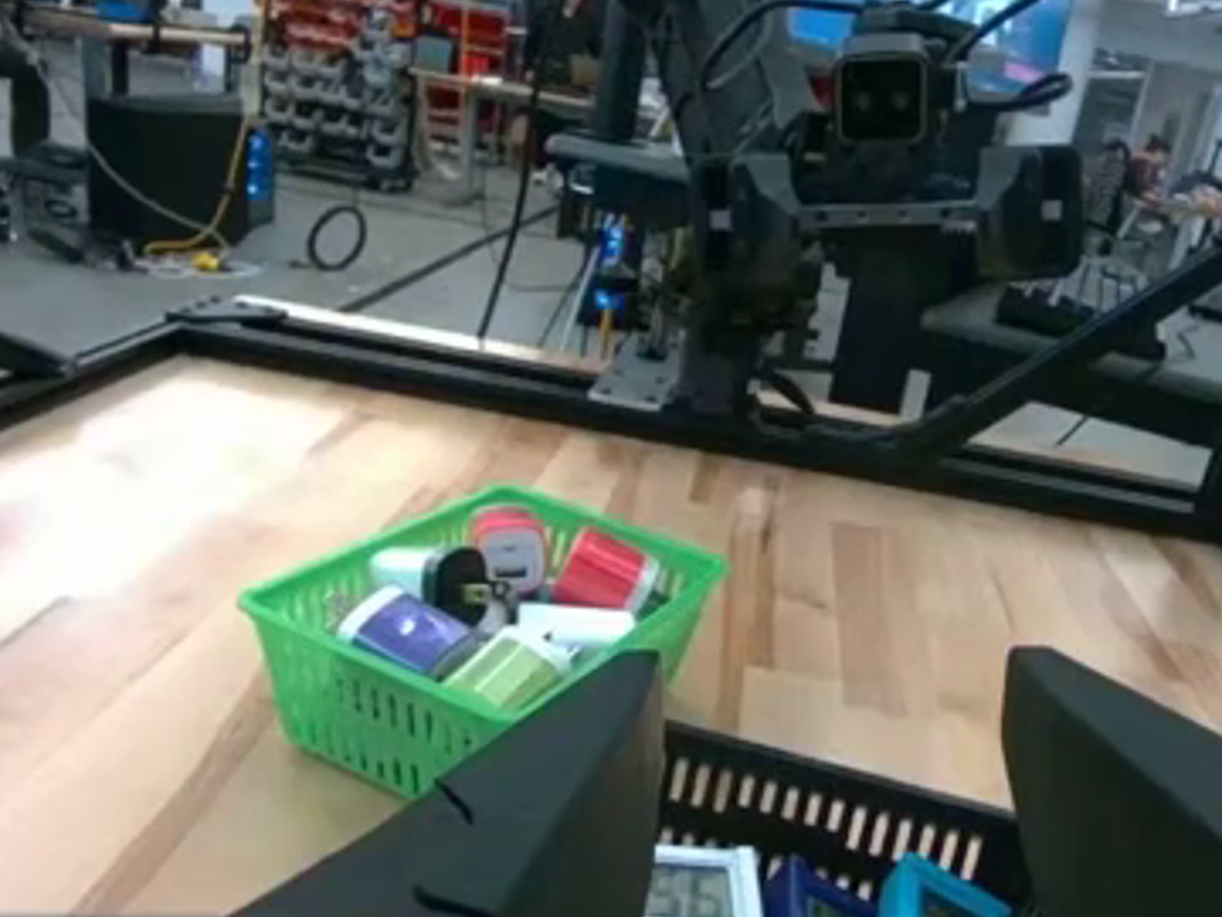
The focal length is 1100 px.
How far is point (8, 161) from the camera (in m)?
4.094
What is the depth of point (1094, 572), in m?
0.672
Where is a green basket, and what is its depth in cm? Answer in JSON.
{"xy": [375, 718], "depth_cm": 34.4}
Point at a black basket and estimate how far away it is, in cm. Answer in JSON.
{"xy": [758, 796], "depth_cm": 33.1}
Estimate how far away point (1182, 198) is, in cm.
397.9
